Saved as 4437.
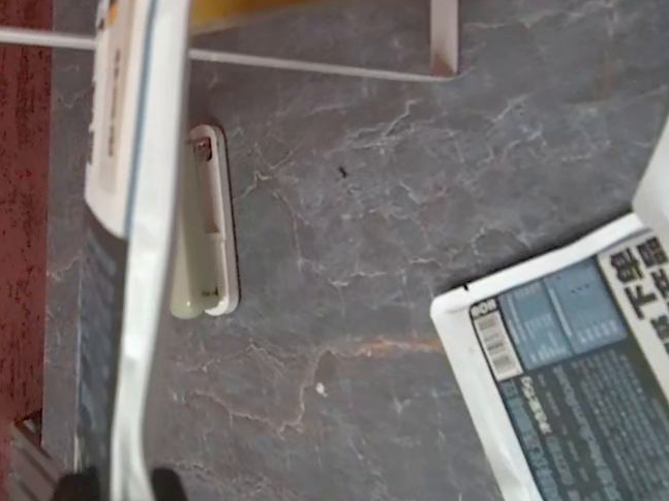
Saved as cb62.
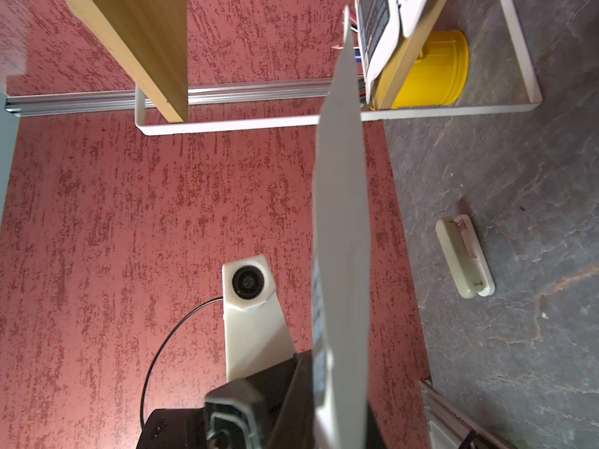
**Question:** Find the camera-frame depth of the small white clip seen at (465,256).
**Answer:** 35.6 cm

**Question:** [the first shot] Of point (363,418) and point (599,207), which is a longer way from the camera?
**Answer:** Point (363,418)

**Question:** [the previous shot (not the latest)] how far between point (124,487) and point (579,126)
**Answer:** 24.7 cm

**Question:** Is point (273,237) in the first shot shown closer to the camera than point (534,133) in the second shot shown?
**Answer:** No

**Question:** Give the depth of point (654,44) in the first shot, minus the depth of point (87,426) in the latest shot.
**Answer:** -36.4 cm

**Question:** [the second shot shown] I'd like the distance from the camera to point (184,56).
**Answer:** 23.9 cm

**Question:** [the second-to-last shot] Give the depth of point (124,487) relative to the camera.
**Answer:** 7.9 cm

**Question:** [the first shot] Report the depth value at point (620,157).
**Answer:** 28.4 cm

